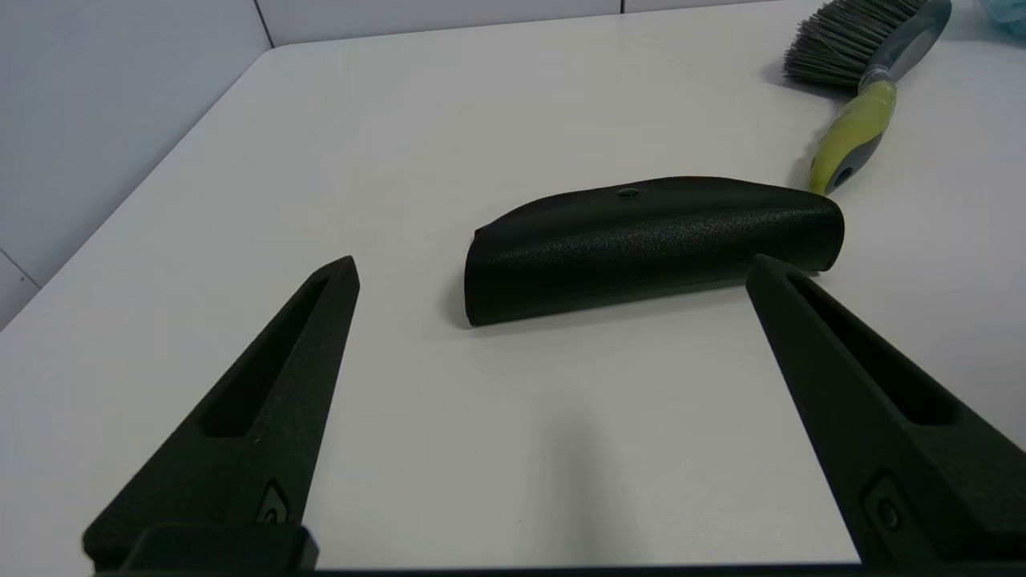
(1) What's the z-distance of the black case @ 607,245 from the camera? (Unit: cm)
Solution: It's roughly 22.9cm from the lens.
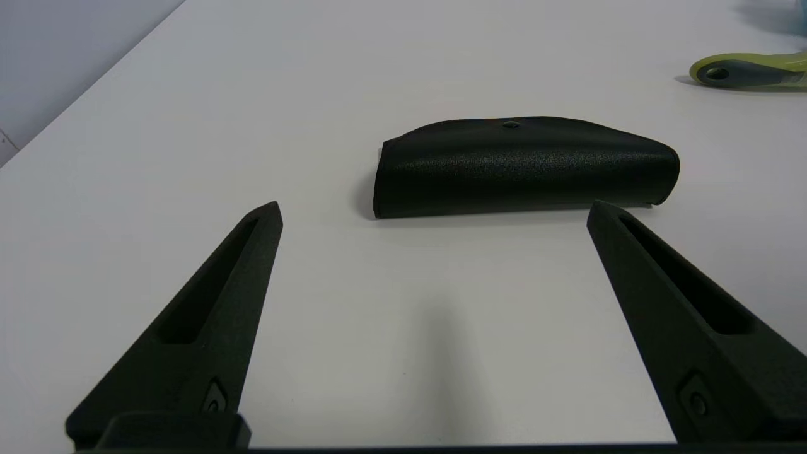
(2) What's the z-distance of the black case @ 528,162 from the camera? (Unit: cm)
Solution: It's roughly 22.5cm from the lens.
